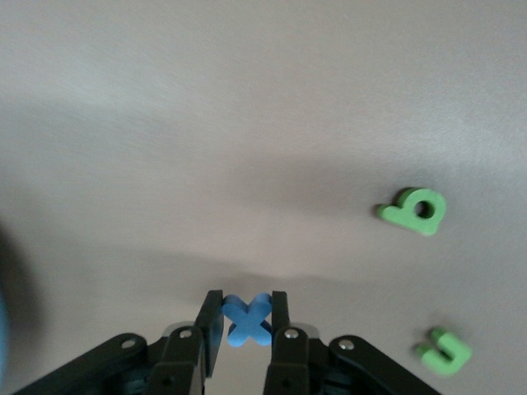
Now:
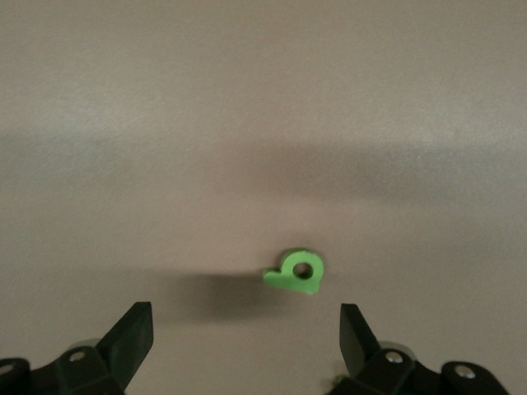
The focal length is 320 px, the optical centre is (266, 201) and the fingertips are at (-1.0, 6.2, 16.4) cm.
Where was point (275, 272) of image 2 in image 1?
[395, 208]
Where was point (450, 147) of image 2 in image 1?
out of view
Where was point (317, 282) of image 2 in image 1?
[436, 223]
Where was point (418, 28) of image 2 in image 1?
out of view
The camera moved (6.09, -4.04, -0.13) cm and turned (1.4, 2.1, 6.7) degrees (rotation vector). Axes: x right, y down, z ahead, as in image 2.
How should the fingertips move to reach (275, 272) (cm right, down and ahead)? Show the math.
Match in image 1: (395, 208)
Lens distortion: small
Corrected for the turn = (395, 208) rotated by (-1.4, -2.1, -6.7) degrees = (382, 201)
Disparity in x = 382 - 275 = 107 px
Pixels from centre = 382 - 266 = 116 px
Depth = (focal length · move right - pixels from centre · move ahead) / disparity = (320 · 6.09 - 116 · (-0.13)) / 107 = (1948.8 - (-15.08)) / 107 = 1963.88 / 107 = 18.4 cm
Right of the camera = (x - centre x) · depth / focal length = (275 - 266) · 18.4 / 320 = 0.5 cm
Down from the camera = (y - centre y) · depth / focal length = (272 - 201) · 18.4 / 320 = 4.1 cm
Offset = (right, down, depth) - fingertips = (0.5, 4.1, 18.4) - (-1.0, 6.2, 16.4) = (1.5, -2.1, 2.0) cm
Between the fingers? no
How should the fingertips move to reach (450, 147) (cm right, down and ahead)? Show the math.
Match in image 1: out of view, so can't triangulate
Depth ≈ 18.0 cm
Right of the camera ≈ 10.5 cm
Down from the camera ≈ -3.0 cm
Offset = (right, down, depth) - fingertips = (10.5, -3.0, 18.0) - (-1.0, 6.2, 16.4) = (11.5, -9.2, 1.6) cm
Between the fingers? no
